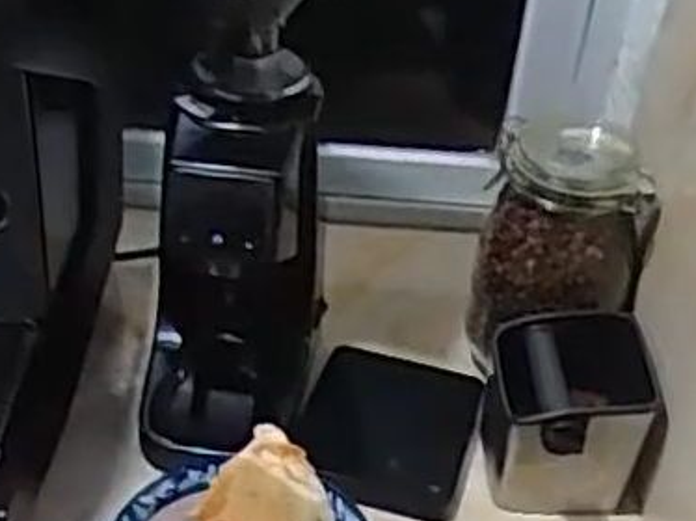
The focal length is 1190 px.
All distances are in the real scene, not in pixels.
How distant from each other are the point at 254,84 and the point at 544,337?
294mm

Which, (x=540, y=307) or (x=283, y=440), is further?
(x=540, y=307)

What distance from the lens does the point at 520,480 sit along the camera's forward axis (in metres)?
0.867

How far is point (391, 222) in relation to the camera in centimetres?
118.5

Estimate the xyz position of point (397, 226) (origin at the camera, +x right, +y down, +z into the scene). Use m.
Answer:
(0.049, -0.034, 1.184)

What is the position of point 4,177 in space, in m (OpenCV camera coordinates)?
(-0.235, -0.057, 0.811)

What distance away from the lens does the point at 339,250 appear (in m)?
1.147

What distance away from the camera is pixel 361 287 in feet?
3.657

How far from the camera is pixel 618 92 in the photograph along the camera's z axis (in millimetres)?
1112

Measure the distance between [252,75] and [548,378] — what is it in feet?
1.101

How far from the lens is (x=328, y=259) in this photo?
114.0 centimetres

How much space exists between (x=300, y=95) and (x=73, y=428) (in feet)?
1.077

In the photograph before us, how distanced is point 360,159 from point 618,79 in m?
0.268

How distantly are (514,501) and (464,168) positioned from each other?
1.398 ft

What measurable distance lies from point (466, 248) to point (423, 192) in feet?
0.296

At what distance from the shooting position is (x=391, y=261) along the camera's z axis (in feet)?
3.742

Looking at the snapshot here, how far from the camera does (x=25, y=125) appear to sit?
0.790 m

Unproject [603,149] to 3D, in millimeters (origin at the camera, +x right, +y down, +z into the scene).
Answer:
(197, -85, 924)

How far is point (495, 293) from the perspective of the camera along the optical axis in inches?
38.11

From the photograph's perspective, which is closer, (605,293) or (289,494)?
(289,494)
